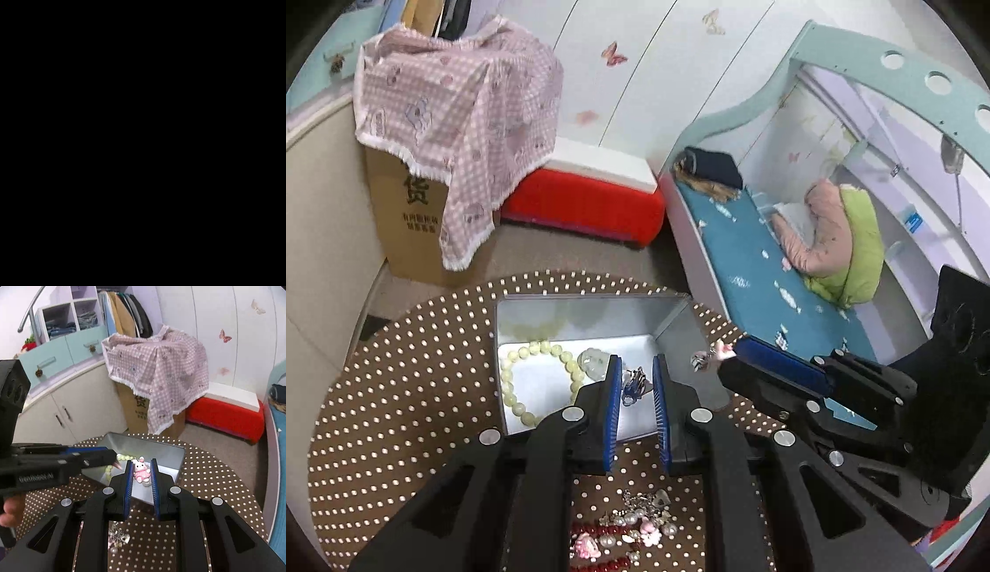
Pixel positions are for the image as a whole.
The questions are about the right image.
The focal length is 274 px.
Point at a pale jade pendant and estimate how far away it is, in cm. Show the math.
Pixel: (592, 364)
Opposite edges: (588, 377), (596, 347)
Apparent size = sqrt((596 - 588)^2 + (377 - 347)^2) = 31 px
Actual size ≈ 2.5 cm
Depth = focal length * actual size / apparent size = 274 * 2.5 / 31 = 22.1 cm
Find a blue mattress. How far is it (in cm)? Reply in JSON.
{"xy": [749, 273], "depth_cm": 99.2}
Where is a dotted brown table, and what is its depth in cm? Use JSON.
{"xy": [418, 396], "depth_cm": 14.0}
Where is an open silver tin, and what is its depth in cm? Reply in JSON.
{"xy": [573, 318], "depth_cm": 18.8}
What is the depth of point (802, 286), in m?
1.166
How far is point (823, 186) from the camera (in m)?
1.142
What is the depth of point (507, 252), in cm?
112.9
